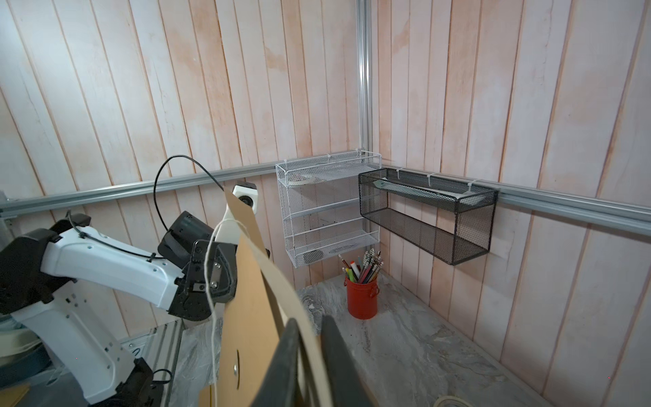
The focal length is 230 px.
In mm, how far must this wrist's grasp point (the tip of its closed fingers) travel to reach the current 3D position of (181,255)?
334

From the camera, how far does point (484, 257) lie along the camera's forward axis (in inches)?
21.68

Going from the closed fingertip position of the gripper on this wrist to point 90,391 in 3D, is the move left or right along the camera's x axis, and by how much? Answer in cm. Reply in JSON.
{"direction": "left", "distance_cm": 37.1}

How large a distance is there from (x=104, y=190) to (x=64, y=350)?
0.37 m

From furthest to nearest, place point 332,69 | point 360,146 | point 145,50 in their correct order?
point 360,146 > point 332,69 > point 145,50

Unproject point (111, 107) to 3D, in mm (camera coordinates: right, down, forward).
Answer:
(-520, -225, 588)

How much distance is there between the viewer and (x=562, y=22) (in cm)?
37.5

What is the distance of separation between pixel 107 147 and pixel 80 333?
440 millimetres

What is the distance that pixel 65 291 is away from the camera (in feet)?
1.17

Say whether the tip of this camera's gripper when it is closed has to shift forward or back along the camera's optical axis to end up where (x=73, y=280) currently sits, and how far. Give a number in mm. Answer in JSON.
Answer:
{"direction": "forward", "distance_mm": 273}

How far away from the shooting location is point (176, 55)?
24.37 inches

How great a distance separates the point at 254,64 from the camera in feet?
2.29

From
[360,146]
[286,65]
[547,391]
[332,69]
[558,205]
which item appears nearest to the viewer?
[558,205]

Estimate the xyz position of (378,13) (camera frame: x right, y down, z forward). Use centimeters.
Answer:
(21.4, -56.3, 73.3)

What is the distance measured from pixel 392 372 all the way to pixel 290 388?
59.1cm

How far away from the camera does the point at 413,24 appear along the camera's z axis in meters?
0.62

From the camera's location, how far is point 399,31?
66.9 cm

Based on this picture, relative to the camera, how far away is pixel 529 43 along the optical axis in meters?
0.41

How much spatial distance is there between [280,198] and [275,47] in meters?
0.44

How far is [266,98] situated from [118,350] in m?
0.67

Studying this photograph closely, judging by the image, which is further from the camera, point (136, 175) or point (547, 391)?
point (136, 175)

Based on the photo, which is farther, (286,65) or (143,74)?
(286,65)

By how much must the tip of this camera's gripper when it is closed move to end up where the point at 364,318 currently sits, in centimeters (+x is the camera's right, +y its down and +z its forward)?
(15.5, 27.6, 58.0)

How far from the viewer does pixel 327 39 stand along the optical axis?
0.76m

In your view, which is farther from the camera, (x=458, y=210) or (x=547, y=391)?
(x=547, y=391)

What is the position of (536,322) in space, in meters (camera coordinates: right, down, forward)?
(0.469, 0.237, 0.474)

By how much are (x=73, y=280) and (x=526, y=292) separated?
853mm
